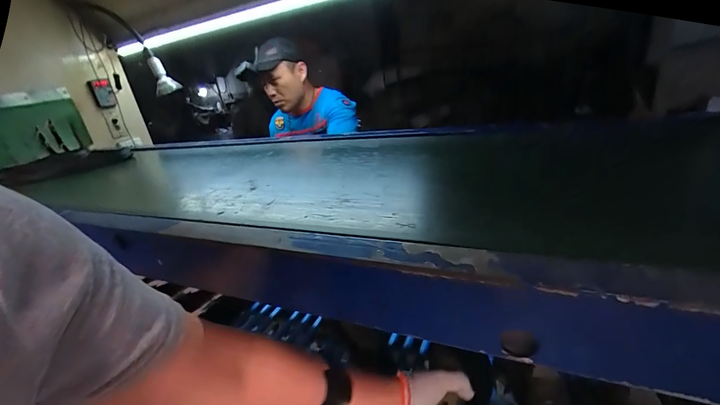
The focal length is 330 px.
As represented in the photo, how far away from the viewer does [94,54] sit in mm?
1200

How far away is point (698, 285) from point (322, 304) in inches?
11.26

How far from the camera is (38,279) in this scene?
17.2cm

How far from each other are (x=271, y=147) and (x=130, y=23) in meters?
0.779

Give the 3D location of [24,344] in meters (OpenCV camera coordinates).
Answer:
(-0.165, 0.070, 0.162)

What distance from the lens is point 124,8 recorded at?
3.526 ft

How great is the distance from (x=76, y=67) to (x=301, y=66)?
2.808 ft

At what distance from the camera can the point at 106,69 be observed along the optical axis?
121.2 cm

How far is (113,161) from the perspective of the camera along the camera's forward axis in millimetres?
1012

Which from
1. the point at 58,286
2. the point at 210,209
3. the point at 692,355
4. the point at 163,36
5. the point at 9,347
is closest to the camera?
the point at 9,347

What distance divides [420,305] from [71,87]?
1.575 metres

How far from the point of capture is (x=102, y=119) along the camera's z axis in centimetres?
127.5

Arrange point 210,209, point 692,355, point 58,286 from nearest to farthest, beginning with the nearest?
point 58,286 → point 692,355 → point 210,209

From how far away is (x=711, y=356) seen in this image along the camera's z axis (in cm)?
20.0

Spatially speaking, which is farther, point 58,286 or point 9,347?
point 58,286

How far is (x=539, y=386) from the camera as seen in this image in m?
0.505

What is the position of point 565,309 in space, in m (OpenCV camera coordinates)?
(0.141, 0.074, 0.226)

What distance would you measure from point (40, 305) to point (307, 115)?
3.643 ft

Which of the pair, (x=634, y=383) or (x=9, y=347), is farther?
(x=634, y=383)

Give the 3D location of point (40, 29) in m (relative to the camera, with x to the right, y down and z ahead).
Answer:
(-1.200, -0.647, 1.233)

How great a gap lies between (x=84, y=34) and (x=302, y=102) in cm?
82.7

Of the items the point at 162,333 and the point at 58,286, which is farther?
the point at 162,333

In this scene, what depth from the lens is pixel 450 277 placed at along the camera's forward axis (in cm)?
25.3
